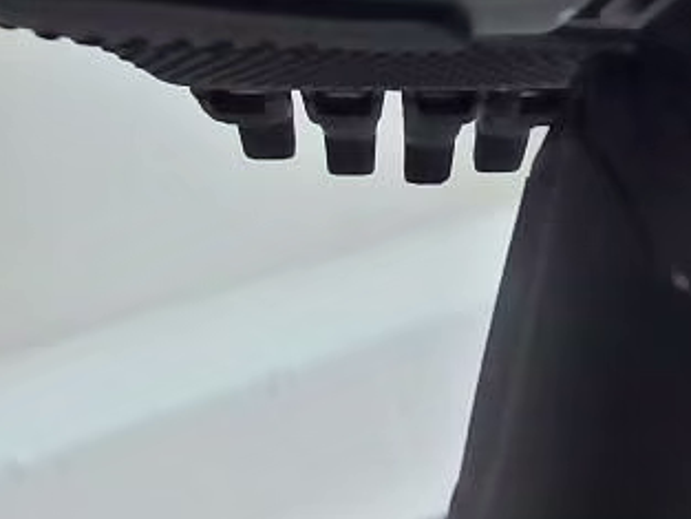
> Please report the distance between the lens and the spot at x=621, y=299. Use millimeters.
Close to 54 mm.
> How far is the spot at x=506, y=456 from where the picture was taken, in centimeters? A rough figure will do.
About 7 cm from the camera.
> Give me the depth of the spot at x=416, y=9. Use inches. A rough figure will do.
Its depth is about 2 in.
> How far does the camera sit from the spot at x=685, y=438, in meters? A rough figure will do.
It's 0.05 m away.
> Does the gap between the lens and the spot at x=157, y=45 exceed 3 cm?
yes
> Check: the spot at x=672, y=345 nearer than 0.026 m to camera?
no
